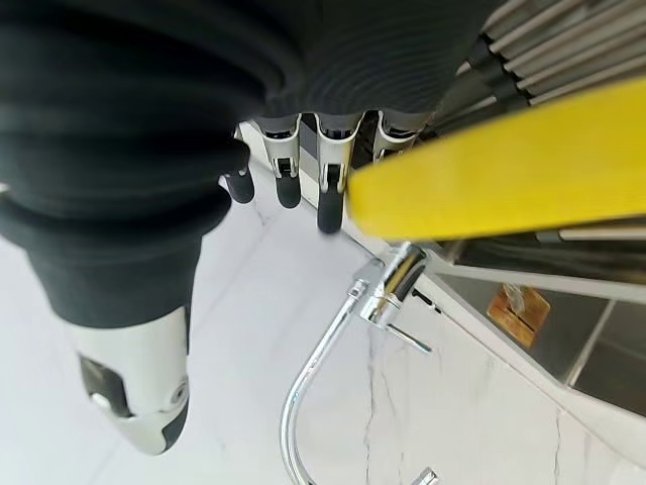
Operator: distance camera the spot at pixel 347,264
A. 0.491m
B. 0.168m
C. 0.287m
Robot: A.
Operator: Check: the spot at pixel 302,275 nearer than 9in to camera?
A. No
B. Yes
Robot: A.
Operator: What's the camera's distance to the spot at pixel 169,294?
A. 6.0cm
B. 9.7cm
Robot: A.
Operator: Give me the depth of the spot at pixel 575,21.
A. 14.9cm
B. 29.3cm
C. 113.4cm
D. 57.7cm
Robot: A.
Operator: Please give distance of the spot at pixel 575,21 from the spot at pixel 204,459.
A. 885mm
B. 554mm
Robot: B.
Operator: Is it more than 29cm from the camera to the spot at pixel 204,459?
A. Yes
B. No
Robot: A.
